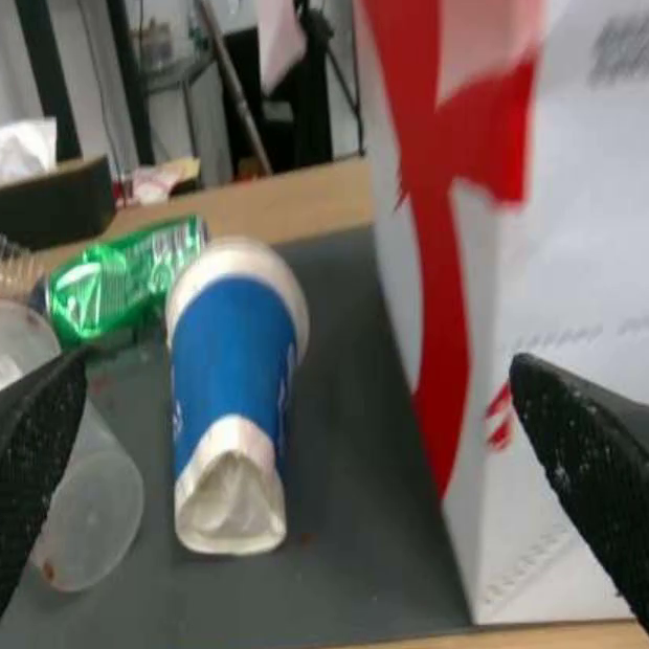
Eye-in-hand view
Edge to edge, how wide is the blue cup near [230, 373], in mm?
Roughly 65 millimetres
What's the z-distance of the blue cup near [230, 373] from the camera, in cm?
Roughly 25.8 centimetres
